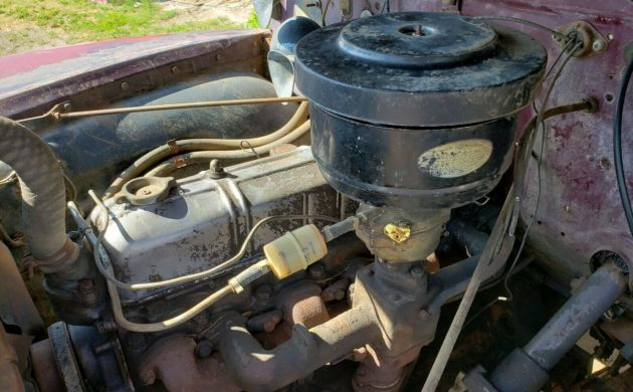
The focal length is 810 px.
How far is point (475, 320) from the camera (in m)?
1.305
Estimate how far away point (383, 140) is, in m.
0.801
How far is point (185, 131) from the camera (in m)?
1.375
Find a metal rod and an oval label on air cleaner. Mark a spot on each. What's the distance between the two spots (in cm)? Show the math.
Metal rod: pixel (177, 107), depth ≈ 118.8 cm
Oval label on air cleaner: pixel (455, 158), depth ≈ 80.9 cm
Offset across the image ≈ 35.7 cm
Depth offset = 118.8 - 80.9 = 37.9 cm
Straight-line distance = √(offset across the image² + depth offset²) = √(35.7² + 37.9²) = 52.1 cm
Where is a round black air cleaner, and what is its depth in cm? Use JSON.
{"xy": [416, 105], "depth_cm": 75.9}
